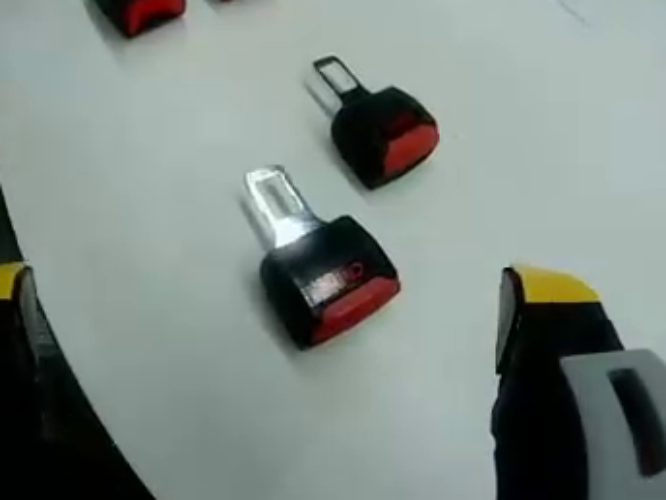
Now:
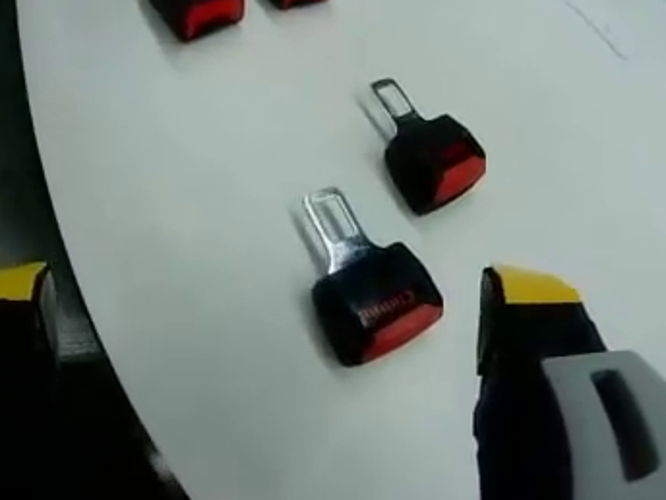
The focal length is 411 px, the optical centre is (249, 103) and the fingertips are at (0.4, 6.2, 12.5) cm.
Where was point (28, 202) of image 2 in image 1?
out of view
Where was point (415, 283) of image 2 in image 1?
[365, 256]
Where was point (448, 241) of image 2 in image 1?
[406, 214]
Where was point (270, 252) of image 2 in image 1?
[217, 234]
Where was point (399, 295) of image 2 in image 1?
[349, 269]
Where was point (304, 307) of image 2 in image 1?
[252, 287]
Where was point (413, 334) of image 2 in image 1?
[368, 311]
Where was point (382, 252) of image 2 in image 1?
[328, 227]
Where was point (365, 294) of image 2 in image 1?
[311, 270]
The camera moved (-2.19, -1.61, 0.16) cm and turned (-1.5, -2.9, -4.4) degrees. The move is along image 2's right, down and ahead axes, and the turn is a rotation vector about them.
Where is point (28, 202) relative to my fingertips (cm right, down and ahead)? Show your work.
In image 1: out of view, so can't triangulate
Estimated depth ≈ 19.7 cm
Right of the camera ≈ -12.1 cm
Down from the camera ≈ 5.4 cm
Offset = (right, down, depth) - fingertips = (-12.1, 5.4, 19.7) - (0.4, 6.2, 12.5) = (-12.5, -0.8, 7.2) cm
Would the fingertips close on that exact spot? no
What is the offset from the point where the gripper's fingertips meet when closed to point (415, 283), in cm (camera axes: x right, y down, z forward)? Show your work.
In image 1: (365, 256)
Lens distortion: too large to triangulate
Estimated depth ≈ 16.3 cm
Right of the camera ≈ 7.5 cm
Down from the camera ≈ 8.2 cm
Offset = (right, down, depth) - fingertips = (7.5, 8.2, 16.3) - (0.4, 6.2, 12.5) = (7.1, 2.0, 3.8) cm
Would the fingertips close on that exact spot? no
